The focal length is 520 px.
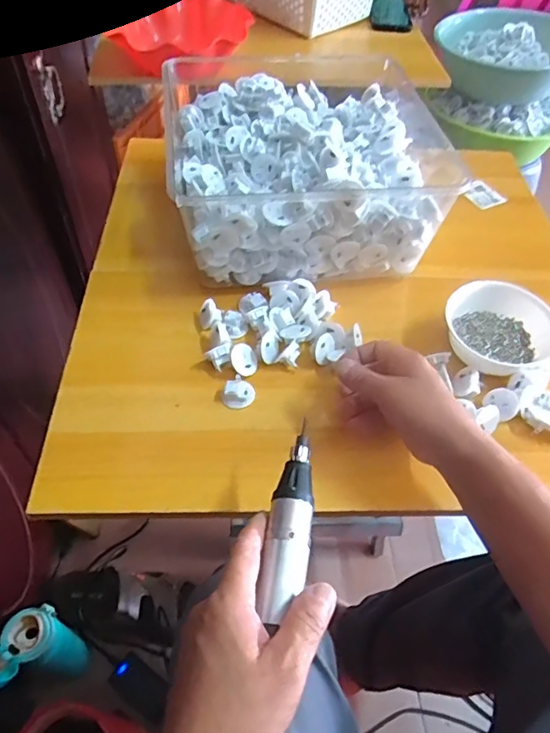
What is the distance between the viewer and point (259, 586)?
33.9 centimetres

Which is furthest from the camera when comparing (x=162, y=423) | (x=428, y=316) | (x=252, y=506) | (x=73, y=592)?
(x=73, y=592)

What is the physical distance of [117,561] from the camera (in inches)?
34.82

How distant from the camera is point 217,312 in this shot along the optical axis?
56.4cm

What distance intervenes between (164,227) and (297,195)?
0.23m

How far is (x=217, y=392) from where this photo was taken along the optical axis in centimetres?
51.9

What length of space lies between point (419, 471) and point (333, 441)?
3.26 inches

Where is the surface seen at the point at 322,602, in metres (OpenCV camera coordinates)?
(0.030, 0.146, 0.323)

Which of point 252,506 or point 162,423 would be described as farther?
point 162,423

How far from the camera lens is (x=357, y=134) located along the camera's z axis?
623 mm

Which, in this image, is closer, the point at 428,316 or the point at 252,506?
the point at 252,506

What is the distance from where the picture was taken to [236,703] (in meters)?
0.27

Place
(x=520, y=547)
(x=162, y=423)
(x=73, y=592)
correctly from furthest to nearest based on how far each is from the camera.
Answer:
1. (x=73, y=592)
2. (x=162, y=423)
3. (x=520, y=547)

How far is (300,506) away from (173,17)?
82.3 cm

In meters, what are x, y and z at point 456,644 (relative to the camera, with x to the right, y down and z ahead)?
(0.183, 0.281, 0.530)

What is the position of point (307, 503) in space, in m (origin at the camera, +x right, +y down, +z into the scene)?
(0.024, 0.098, 0.374)

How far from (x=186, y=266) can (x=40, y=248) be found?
0.31 m

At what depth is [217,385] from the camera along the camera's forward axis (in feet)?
1.72

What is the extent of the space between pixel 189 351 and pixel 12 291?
337 mm

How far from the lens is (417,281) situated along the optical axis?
621 mm

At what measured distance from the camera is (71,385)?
51.4 cm

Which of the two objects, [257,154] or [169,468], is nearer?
[169,468]

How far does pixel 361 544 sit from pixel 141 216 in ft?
2.11
